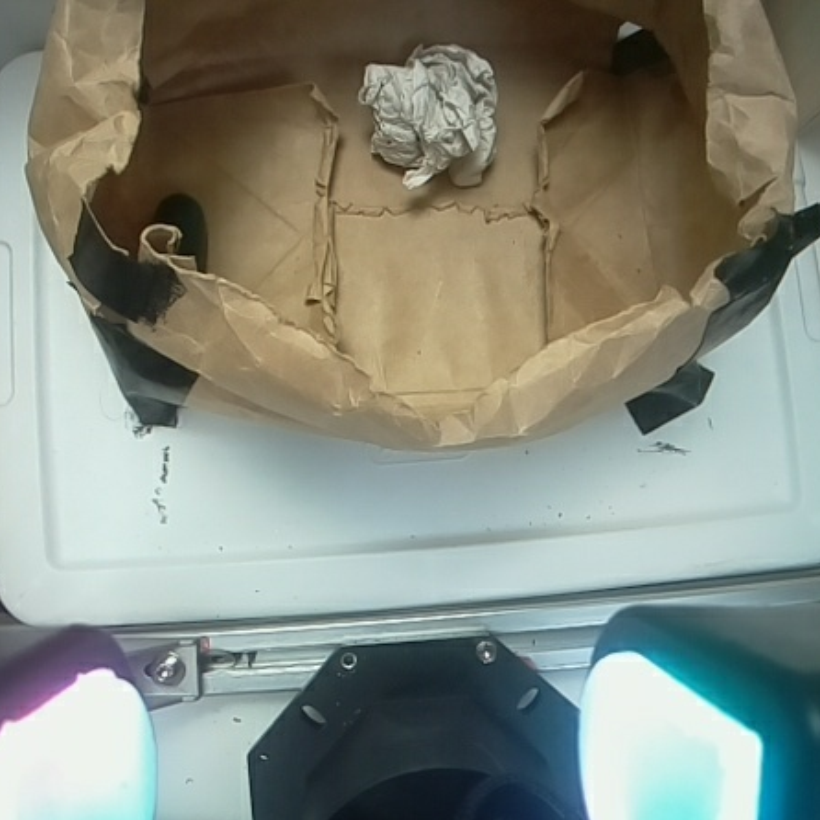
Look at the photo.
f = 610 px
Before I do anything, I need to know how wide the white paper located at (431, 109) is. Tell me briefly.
Probably around 5.6 centimetres.
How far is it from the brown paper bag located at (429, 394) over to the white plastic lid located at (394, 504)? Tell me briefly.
Straight line: 5.4 centimetres.
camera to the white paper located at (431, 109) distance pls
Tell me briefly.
I'd estimate 26.0 centimetres.
